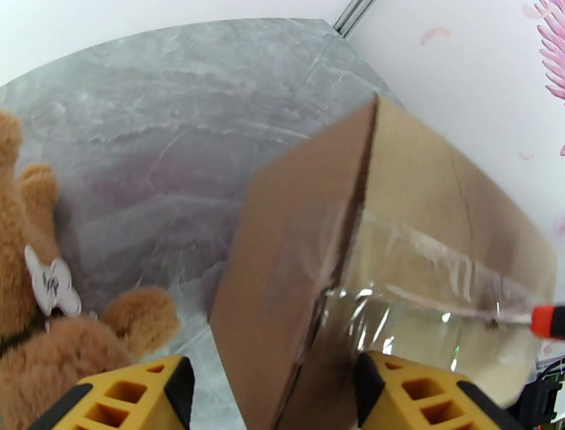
Q1. In the unaltered camera image, is the brown teddy bear located at <48, 351> to the right or left of the gripper?
A. left B. right
A1. A

Q2. To hide the part of the box located at <373, 236>, which half of the photo should you cover, the right or left?
A. left B. right
A2. B

